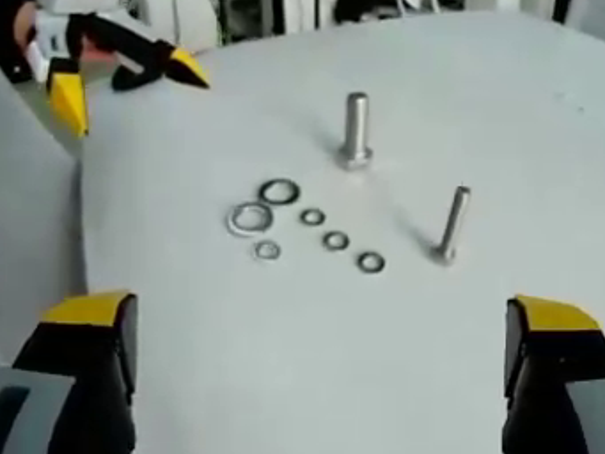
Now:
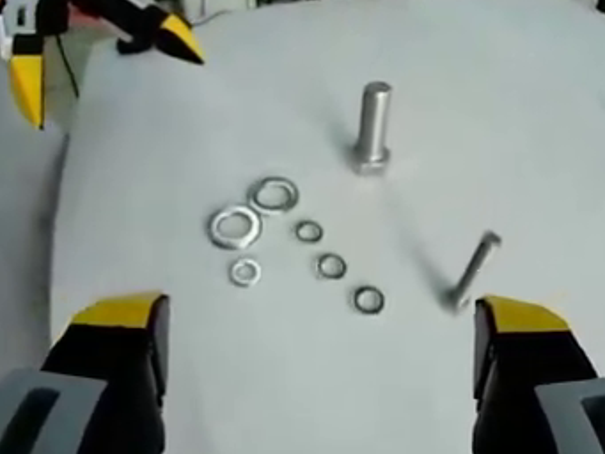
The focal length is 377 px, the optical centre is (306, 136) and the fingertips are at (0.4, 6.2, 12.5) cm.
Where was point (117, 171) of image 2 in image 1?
[139, 185]
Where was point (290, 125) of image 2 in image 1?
[285, 137]
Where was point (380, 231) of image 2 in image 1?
[372, 210]
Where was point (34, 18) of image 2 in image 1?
[66, 45]
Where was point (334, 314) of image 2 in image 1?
[341, 276]
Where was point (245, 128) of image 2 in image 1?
[247, 142]
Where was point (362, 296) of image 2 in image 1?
[365, 260]
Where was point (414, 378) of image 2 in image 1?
[418, 317]
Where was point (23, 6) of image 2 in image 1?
[54, 35]
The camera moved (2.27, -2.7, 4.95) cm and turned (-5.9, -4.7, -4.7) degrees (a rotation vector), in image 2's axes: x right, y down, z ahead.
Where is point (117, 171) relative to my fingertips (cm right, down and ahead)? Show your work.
Same point in image 1: (139, 185)
Lens distortion: significant, but it mostly cancels in the depth
With the camera's turn undone = (139, 185) rotated by (5.9, 4.7, 4.7) degrees = (174, 133)
Disparity in x = 174 - 117 = 57 px
Pixels from centre = 174 - 306 = -132 px
Depth = (focal length * move right - pixels from centre * move ahead) / disparity = (377 * 2.27 - (-132) * 4.95) / 57 = (855.79 - (-653.4)) / 57 = 1509.19 / 57 = 26.5 cm
Right of the camera ≈ -14.7 cm
Down from the camera ≈ 2.7 cm
From the fingertips = (right, down, depth) - fingertips = (-14.7, 2.7, 26.5) - (0.4, 6.2, 12.5) = (-15.1, -3.5, 14.0) cm
Is that point where the fingertips would close? no
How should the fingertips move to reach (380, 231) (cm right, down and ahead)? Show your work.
Same point in image 1: (372, 210)
Lens distortion: small
With the camera's turn undone = (372, 210) rotated by (5.9, 4.7, 4.7) degrees = (398, 178)
Disparity in y = 178 - 231 = -53 px
Pixels from centre = 178 - 136 = 42 px
Depth = (focal length * move down - pixels from centre * move ahead) / disparity = (377 * (-2.7) - 42 * 4.95) / (-53) = (-1017.9 - 207.9) / (-53) = -1225.8 / (-53) = 23.1 cm
Right of the camera ≈ 4.7 cm
Down from the camera ≈ 6.0 cm
From the fingertips = (right, down, depth) - fingertips = (4.7, 6.0, 23.1) - (0.4, 6.2, 12.5) = (4.3, -0.2, 10.6) cm
Is that point where the fingertips would close? no
